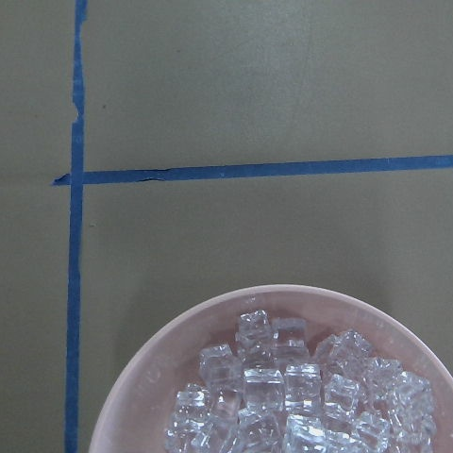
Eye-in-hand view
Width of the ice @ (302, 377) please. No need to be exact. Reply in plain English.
To fit around the ice @ (302, 377), the fingers should spread 22 mm.
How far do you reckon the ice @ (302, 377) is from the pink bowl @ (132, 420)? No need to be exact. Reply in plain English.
The ice @ (302, 377) and the pink bowl @ (132, 420) sit about 108 mm from each other.
